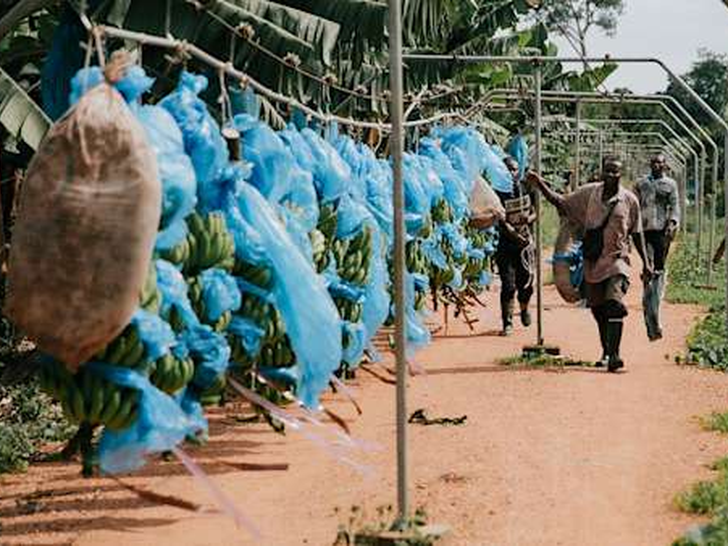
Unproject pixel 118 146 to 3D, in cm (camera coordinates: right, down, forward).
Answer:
(-83, -43, 460)

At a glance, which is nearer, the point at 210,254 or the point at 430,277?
the point at 210,254

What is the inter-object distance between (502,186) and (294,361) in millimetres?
8038

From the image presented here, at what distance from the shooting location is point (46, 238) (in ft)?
14.9

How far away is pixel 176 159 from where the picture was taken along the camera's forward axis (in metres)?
5.18

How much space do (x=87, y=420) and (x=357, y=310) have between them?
340 centimetres

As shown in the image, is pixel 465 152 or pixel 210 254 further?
pixel 465 152

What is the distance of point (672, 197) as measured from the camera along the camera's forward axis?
15.8m

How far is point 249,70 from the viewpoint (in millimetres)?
10339

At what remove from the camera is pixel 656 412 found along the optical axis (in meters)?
10.4

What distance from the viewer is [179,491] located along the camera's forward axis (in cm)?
804

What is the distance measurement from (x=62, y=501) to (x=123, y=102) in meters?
3.77

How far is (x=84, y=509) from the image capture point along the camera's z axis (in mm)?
7657

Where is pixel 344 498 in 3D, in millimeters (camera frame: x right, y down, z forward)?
(-110, 1279, 7699)

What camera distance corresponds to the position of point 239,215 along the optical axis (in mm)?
5998

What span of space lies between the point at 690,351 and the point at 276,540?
7.84 meters

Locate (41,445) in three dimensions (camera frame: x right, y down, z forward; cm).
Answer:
(-232, 124, 983)

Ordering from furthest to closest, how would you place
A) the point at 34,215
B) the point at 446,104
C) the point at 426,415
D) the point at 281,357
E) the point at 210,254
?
the point at 446,104 > the point at 426,415 > the point at 281,357 > the point at 210,254 > the point at 34,215

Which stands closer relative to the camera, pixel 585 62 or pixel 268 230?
pixel 268 230

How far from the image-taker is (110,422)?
490cm

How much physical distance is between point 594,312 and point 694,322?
517 centimetres

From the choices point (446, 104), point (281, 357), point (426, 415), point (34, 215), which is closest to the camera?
point (34, 215)

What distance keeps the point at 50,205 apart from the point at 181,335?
98cm
